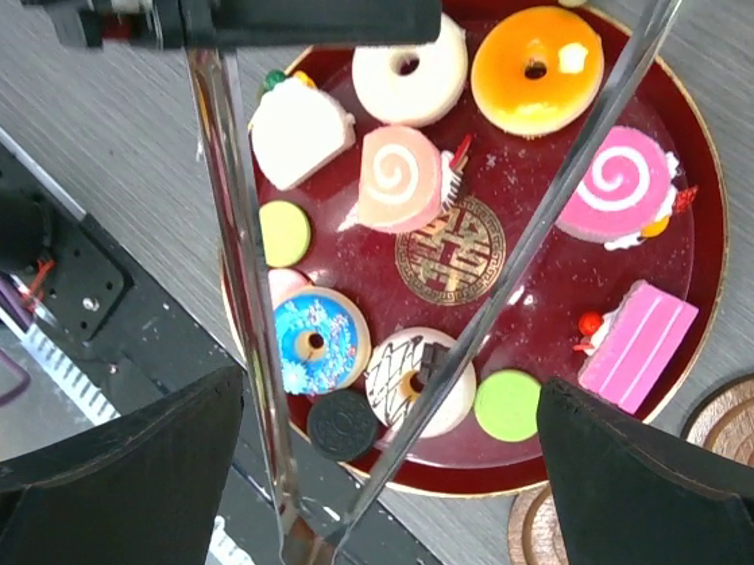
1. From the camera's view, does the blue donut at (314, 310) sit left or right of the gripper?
Left
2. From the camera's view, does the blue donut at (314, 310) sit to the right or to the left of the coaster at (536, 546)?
Left
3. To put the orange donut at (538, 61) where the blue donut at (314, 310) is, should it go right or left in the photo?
Left
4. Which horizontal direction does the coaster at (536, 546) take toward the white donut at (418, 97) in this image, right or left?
Left
